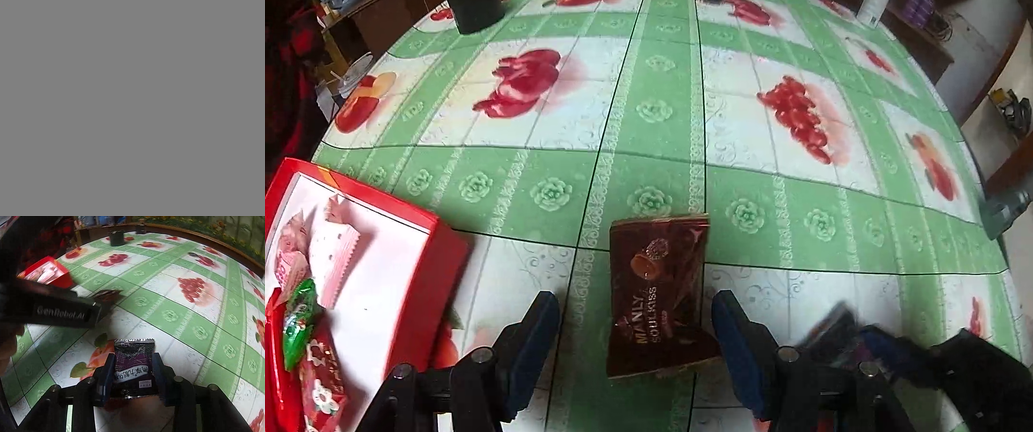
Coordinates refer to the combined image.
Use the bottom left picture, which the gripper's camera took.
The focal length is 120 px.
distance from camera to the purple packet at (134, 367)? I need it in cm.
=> Close to 11.6 cm.
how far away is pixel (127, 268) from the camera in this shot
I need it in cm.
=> Roughly 25.3 cm from the viewpoint.
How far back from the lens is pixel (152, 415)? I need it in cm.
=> I'd estimate 9.1 cm.
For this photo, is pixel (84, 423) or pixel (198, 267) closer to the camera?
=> Pixel (84, 423) is closest.
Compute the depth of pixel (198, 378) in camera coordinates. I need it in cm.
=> That's 10.9 cm.
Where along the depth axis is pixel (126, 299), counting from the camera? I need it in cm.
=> Around 18.7 cm.
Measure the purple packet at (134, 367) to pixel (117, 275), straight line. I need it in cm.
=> 19.0 cm or so.
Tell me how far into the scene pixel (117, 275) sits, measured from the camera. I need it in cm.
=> 23.6 cm.
